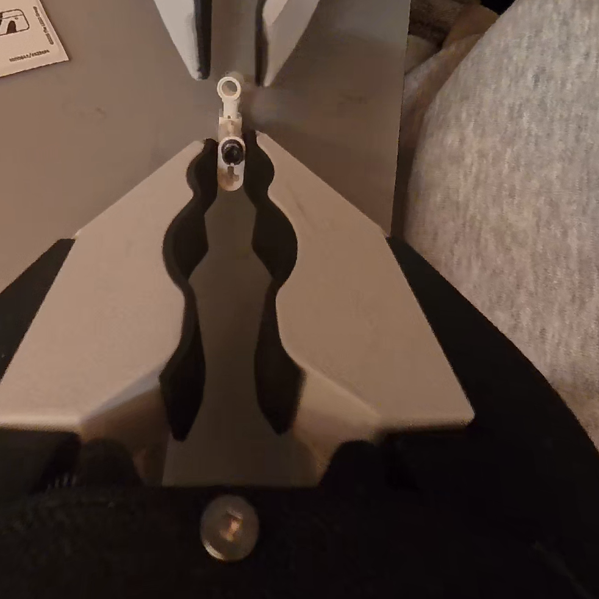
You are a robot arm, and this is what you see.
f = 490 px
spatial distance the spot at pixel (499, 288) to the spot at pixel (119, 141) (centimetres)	13.0
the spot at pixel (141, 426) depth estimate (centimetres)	7.1
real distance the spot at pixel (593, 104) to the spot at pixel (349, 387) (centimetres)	15.1
